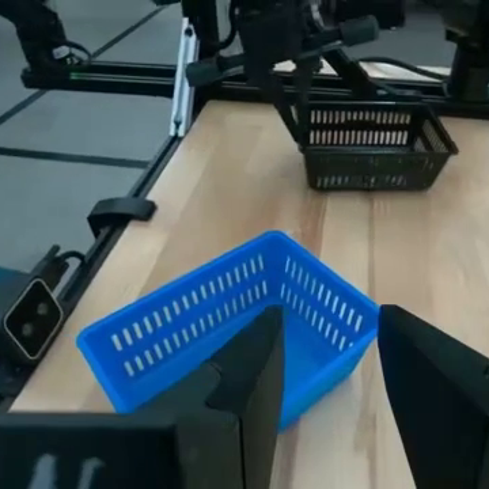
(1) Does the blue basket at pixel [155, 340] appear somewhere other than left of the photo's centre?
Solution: no
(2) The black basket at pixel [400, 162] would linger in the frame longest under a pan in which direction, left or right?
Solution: right
